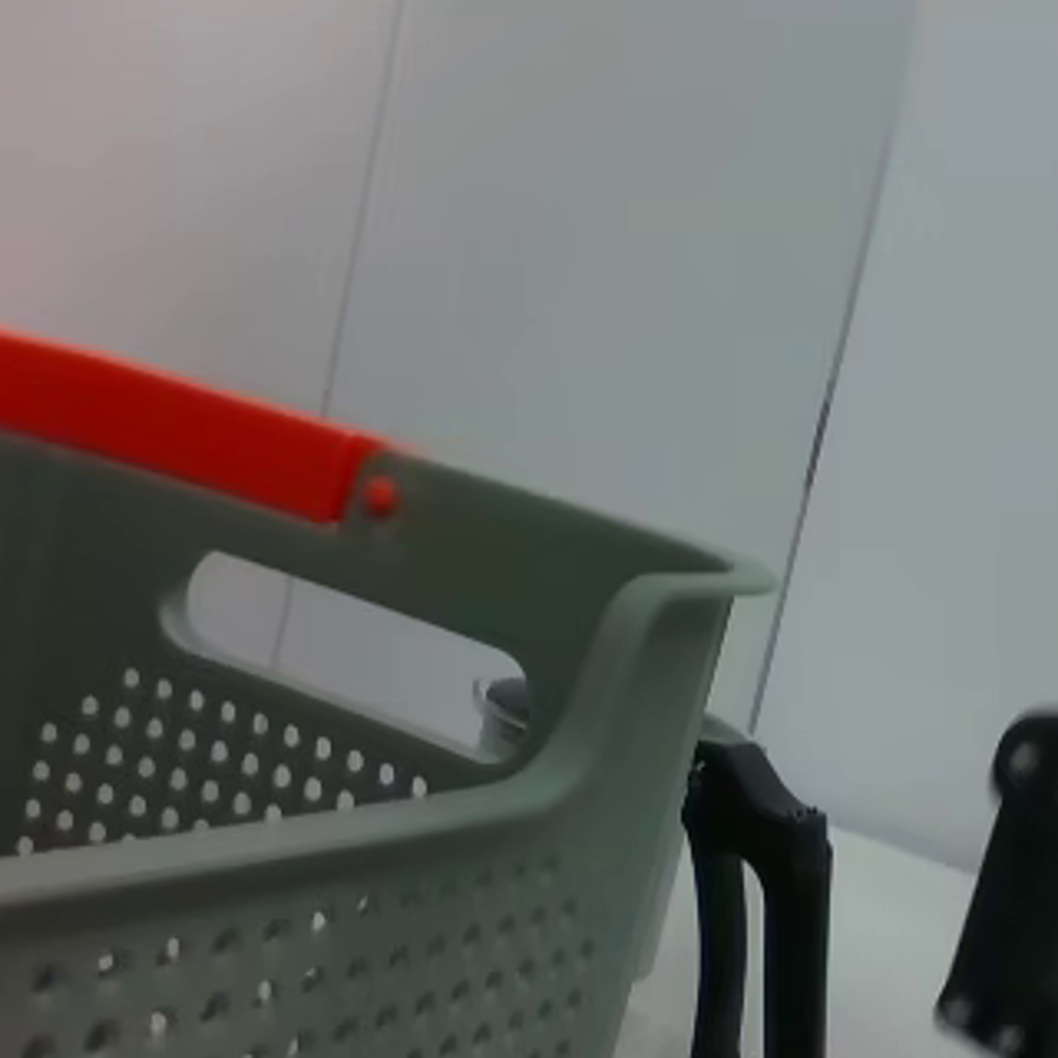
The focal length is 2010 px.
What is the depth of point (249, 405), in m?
0.493
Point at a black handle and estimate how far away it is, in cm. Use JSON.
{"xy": [748, 818], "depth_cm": 56.7}
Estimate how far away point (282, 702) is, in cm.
48.9
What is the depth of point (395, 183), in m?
0.666
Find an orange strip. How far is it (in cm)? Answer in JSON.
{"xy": [285, 461], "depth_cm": 48.8}
